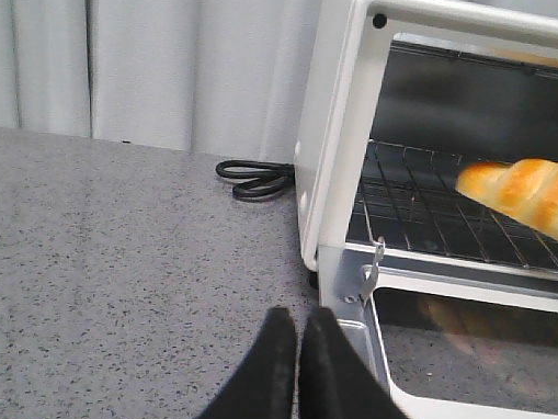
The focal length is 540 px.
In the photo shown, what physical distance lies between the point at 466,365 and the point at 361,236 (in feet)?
0.358

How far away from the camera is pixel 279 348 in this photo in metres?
0.092

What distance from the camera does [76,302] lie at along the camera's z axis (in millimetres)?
346

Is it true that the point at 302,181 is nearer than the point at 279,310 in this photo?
No

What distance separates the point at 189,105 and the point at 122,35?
0.097 meters

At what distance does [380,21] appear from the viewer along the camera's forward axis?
0.300 metres

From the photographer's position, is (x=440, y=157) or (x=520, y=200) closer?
(x=520, y=200)

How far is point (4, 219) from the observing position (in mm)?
426

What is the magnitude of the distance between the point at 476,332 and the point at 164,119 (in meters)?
0.395

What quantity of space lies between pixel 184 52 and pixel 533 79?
1.126 feet

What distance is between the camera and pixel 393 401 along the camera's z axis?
7.8cm

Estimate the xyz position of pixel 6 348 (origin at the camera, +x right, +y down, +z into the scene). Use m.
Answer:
(-0.147, 0.074, 0.303)

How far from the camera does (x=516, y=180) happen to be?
34.3cm

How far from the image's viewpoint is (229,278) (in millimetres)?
393

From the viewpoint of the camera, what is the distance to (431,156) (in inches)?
20.61

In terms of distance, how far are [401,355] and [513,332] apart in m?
0.096

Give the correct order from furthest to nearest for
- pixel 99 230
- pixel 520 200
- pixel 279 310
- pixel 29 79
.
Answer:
1. pixel 29 79
2. pixel 99 230
3. pixel 520 200
4. pixel 279 310

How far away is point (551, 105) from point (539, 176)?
19.6 cm

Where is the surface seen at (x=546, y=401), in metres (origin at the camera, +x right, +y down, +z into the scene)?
(0.157, 0.112, 0.316)

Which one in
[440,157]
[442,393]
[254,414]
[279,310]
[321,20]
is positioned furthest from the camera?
[440,157]

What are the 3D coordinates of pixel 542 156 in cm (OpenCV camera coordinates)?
(26.4, -5.3, 53.5)

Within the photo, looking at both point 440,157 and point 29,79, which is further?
point 29,79

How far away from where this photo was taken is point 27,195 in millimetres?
467
